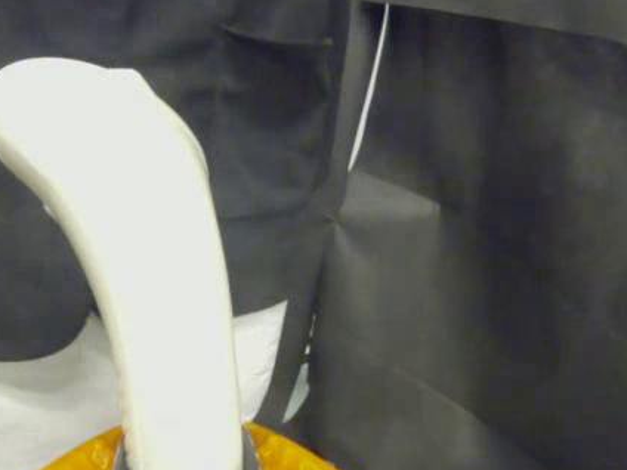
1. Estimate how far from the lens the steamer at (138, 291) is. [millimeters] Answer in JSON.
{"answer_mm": 111}
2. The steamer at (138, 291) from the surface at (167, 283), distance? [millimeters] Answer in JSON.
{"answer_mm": 8}
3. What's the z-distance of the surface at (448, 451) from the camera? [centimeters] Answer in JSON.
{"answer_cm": 94.0}
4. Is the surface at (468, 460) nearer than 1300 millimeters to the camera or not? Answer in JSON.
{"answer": true}
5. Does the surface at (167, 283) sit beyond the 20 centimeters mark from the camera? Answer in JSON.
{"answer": false}
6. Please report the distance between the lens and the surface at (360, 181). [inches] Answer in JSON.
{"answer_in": 39.1}
